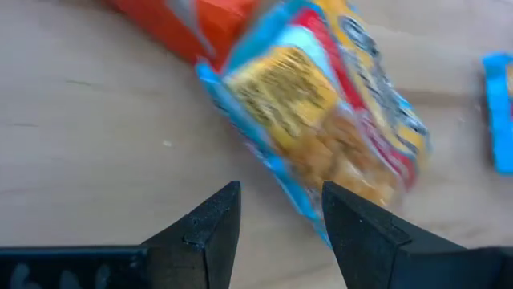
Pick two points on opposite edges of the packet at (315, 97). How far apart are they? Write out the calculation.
True span ≈ 10.3 cm
Edges: (258, 20), (390, 199)
Apparent span = √((390 − 258)² + (199 − 20)²) = 222 px
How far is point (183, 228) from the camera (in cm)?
6.6
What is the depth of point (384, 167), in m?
0.120
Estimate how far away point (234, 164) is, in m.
0.142
